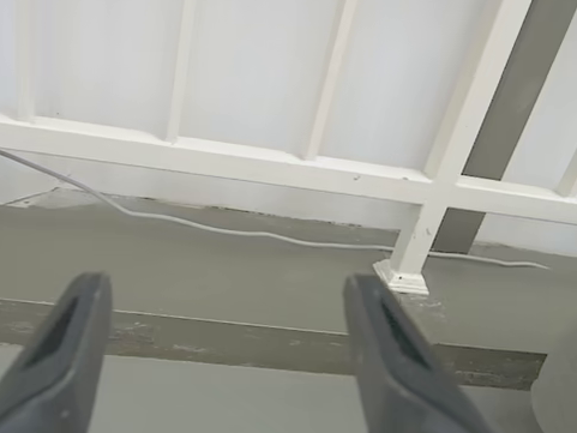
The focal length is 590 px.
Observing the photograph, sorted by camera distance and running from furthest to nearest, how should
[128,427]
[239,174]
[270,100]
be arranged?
[270,100], [239,174], [128,427]

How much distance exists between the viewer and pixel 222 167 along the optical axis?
79.1cm

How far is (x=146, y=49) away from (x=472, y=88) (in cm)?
49.0

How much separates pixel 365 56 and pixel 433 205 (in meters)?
0.29

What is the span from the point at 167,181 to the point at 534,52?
62.4 cm

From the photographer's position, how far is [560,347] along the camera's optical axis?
0.69 meters

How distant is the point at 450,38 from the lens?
3.366 ft

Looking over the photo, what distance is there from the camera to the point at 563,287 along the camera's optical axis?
42.01 inches

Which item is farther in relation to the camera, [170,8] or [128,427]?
[170,8]

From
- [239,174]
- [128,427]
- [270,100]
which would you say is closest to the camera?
[128,427]

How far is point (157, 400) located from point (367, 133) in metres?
0.61

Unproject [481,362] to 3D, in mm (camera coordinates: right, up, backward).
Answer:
(269, -207, -856)

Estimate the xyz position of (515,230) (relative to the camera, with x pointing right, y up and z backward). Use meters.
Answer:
(0.416, -0.029, -1.155)

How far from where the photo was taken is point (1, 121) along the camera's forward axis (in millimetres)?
714

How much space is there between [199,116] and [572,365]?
660mm

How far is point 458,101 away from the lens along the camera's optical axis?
2.738 ft

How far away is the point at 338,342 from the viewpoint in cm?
79.5

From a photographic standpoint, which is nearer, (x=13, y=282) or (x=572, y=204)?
(x=13, y=282)

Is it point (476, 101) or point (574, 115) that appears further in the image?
point (574, 115)

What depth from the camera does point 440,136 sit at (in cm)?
86.5

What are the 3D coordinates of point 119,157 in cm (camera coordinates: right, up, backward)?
(-22.2, 7.8, -76.0)

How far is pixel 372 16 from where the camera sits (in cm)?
98.1

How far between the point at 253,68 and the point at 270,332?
45.2cm
